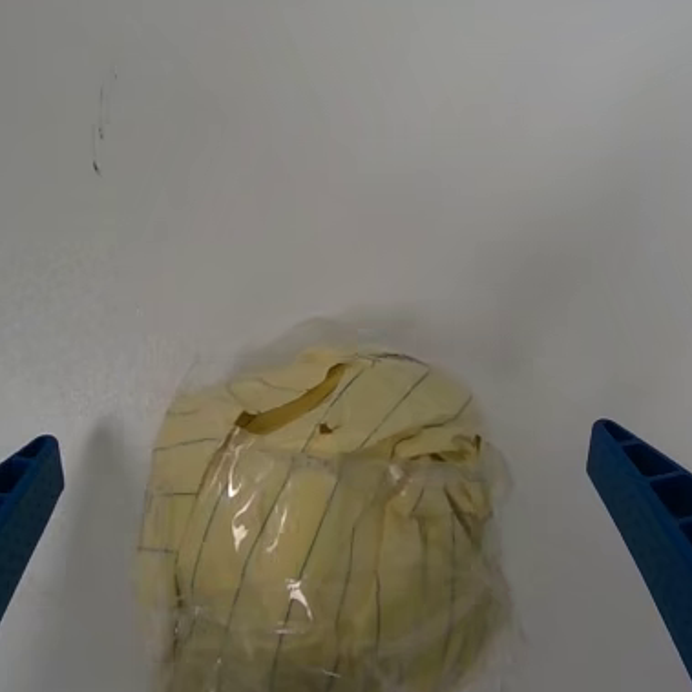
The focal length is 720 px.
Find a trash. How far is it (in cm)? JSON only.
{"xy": [320, 552], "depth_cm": 9.5}
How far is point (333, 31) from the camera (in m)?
0.18
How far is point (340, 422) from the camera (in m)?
0.10
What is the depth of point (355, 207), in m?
0.17
